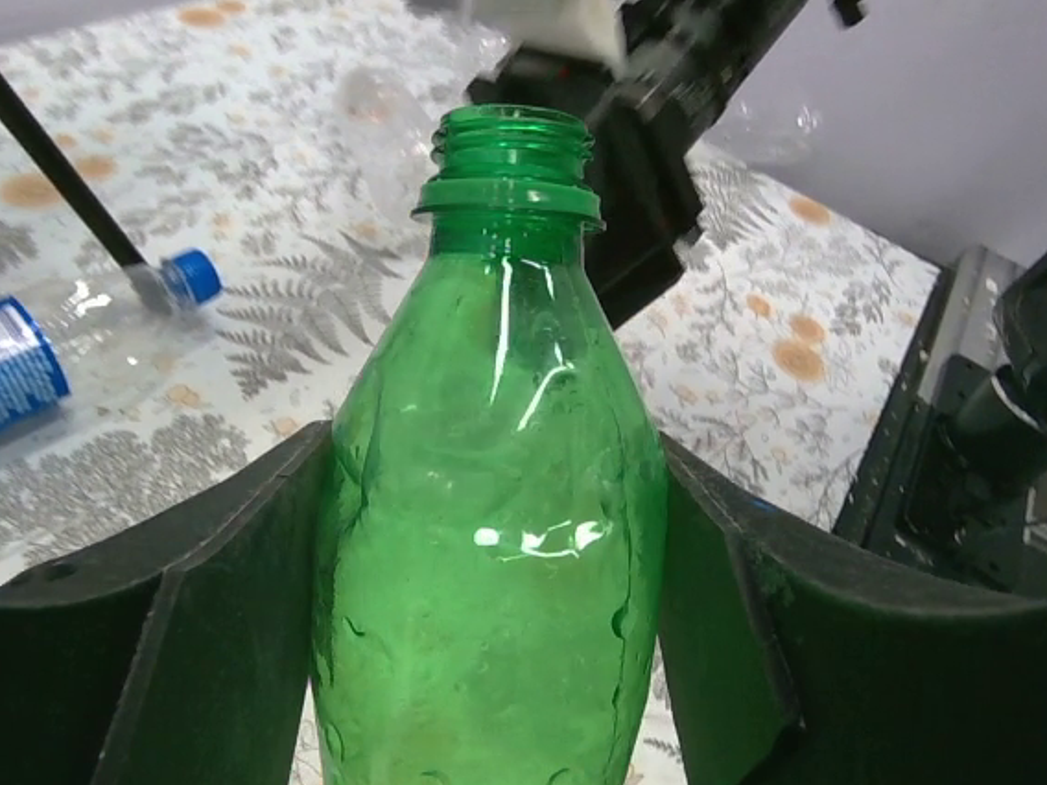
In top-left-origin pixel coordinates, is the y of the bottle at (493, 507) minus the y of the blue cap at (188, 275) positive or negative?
positive

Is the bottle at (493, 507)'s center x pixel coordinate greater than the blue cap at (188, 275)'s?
yes

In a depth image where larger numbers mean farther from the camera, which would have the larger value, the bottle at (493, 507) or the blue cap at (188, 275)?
the blue cap

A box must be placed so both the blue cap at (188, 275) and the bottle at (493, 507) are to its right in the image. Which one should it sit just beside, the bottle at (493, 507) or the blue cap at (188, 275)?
the blue cap

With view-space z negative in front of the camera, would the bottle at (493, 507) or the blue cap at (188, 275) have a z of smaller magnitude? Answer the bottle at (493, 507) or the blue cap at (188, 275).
the bottle

